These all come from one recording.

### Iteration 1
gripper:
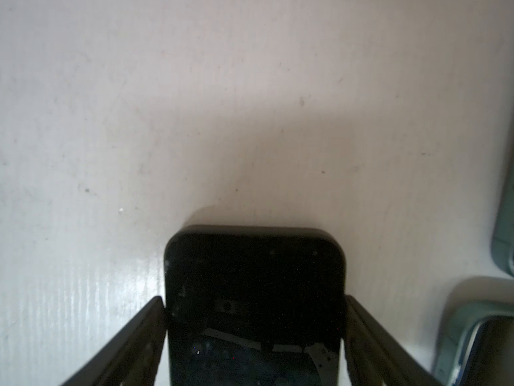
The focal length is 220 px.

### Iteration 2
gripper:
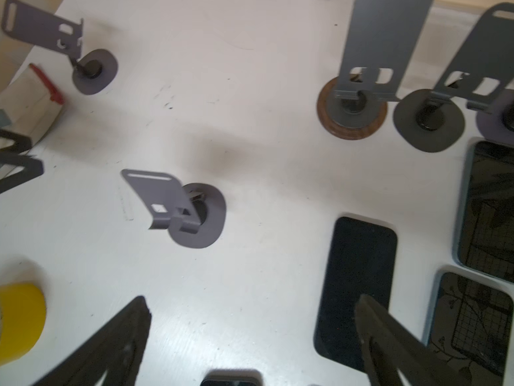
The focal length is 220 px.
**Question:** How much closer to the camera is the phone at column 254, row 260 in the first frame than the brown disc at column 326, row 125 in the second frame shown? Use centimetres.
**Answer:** 22.4 cm

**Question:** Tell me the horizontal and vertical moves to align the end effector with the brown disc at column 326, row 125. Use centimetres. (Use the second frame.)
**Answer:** right: 10.6 cm, then up: 1.5 cm

